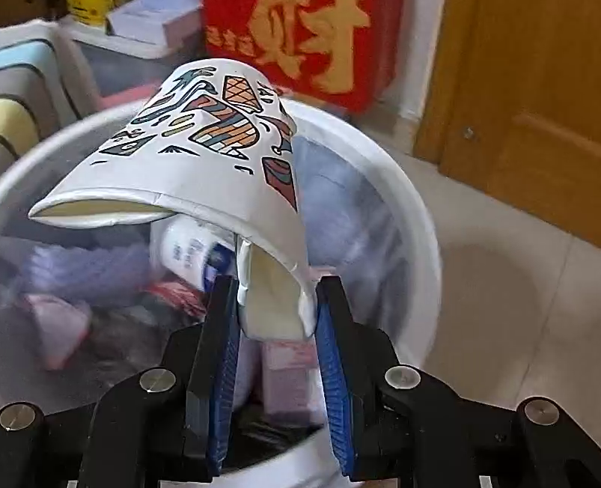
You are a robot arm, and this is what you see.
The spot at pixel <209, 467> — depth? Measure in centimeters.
~6.7 cm
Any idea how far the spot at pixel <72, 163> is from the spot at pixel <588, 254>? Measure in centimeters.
~95.7 cm
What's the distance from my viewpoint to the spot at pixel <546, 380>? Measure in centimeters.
~68.3 cm
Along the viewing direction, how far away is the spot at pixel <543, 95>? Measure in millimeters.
~708 mm
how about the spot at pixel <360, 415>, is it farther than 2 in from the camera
Yes
